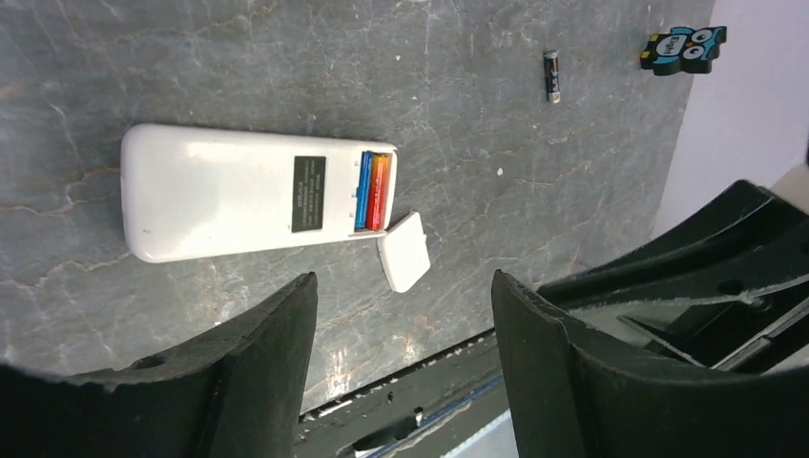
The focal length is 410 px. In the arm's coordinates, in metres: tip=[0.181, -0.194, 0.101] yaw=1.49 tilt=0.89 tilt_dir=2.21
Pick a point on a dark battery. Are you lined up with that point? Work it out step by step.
Dark battery: pixel (551, 54)
Going straight down, the gripper lands at: (302, 232)
Gap right in the picture ≈ 0.234 m
Gap up in the picture ≈ 0.091 m
Picture right, in the arm's axes = (cos(yaw), sin(yaw)) = (cos(1.49), sin(1.49)) = (0.081, 0.997)
Picture up, in the arm's axes = (-sin(yaw), cos(yaw)) = (-0.997, 0.081)
Move = gap right × picture right + gap up × picture up = 0.234 × (0.081, 0.997) + 0.091 × (-0.997, 0.081) = (-0.072, 0.241) m
New position = tip + move = (0.181, -0.194) + (-0.072, 0.241) = (0.109, 0.047) m
Distance to move = √((-0.072)² + 0.241²) = 0.252 m
Lined up (within 0.02 m)? 0.252 ≥ 0.02, so no
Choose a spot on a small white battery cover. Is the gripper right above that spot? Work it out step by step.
Small white battery cover: pixel (403, 243)
Going straight down, the gripper lands at: (302, 232)
Gap right in the picture ≈ 0.081 m
Gap up in the picture ≈ -0.032 m
Picture right, in the arm's axes = (cos(yaw), sin(yaw)) = (cos(1.49), sin(1.49)) = (0.081, 0.997)
Picture up, in the arm's axes = (-sin(yaw), cos(yaw)) = (-0.997, 0.081)
Move = gap right × picture right + gap up × picture up = 0.081 × (0.081, 0.997) + (-0.032) × (-0.997, 0.081) = (0.038, 0.078) m
New position = tip + move = (0.181, -0.194) + (0.038, 0.078) = (0.219, -0.116) m
Distance to move = √(0.038² + 0.078²) = 0.087 m
Lined up (within 0.02 m)? 0.087 ≥ 0.02, so no
